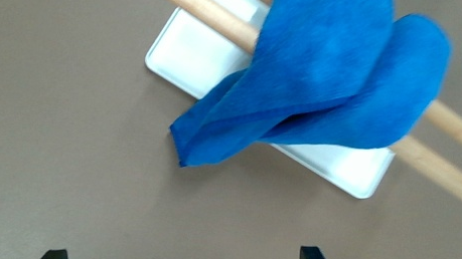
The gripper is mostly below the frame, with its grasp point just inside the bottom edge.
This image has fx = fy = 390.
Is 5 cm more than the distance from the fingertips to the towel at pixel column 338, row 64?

Nope.

